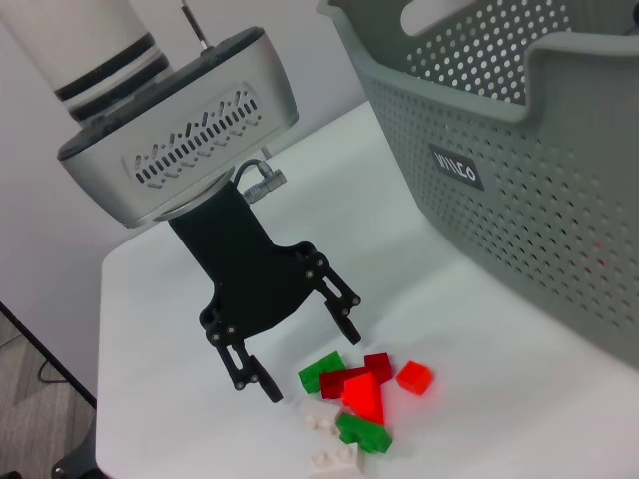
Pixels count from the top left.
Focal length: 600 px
The actual distance between the pale wall @ (329, 60) and the point at (54, 75) is close to 533 mm.
From the viewpoint of this photo, the storage bin @ (519, 191) is 300 mm away.
The distance from the camera to the small black label @ (456, 166) is 354 mm.
In this image, the depth of the point at (54, 75) is roughly 279 mm.
The range from the camera to the point at (339, 413) is 374 mm.
The pale wall @ (329, 60) lies at roughly 772 mm from the camera.
Behind the point at (379, 91), at a greater camera distance, sits the point at (179, 322), by 156 mm.
